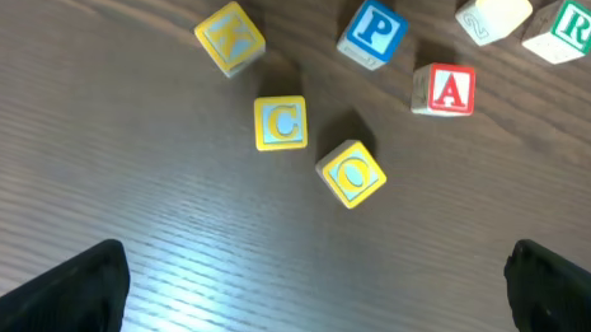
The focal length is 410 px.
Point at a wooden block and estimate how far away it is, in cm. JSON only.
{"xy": [228, 34], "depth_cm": 23.6}
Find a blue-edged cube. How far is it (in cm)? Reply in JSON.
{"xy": [378, 27], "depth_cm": 24.8}
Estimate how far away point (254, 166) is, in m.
0.266
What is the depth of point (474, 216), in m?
0.285
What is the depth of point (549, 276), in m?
0.079
